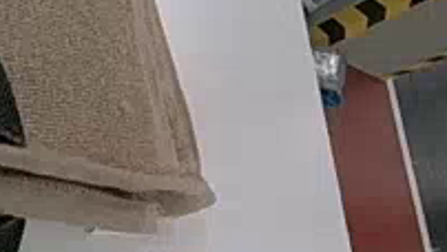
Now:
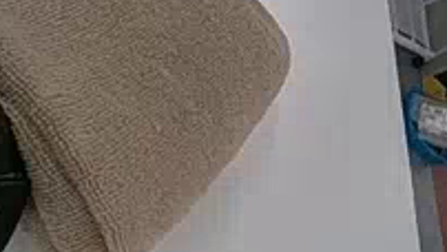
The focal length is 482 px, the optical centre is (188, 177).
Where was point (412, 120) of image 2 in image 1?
hidden
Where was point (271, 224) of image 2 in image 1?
[182, 18]
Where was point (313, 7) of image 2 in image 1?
out of view
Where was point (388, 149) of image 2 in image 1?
out of view
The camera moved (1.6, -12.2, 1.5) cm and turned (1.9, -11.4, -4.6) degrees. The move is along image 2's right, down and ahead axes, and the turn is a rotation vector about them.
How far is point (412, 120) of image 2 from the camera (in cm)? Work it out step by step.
Same point in image 1: hidden, so can't triangulate
Depth: about 186.1 cm
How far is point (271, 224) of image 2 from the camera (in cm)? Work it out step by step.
Same point in image 1: (182, 18)
Lens distortion: small
Without the rotation = (182, 18) rotated by (-1.9, 11.4, 4.6) degrees = (291, 36)
Parallax in y = 36 - 224 = -188 px
Pixels from centre = 36 - 177 = -141 px
Depth = (focal length * move down - pixels from centre * move ahead) / parallax = (482 * (-12.2) - (-141) * 1.5) / (-188) = (-5880.4 - (-211.5)) / (-188) = -5668.9 / (-188) = 30.2 cm
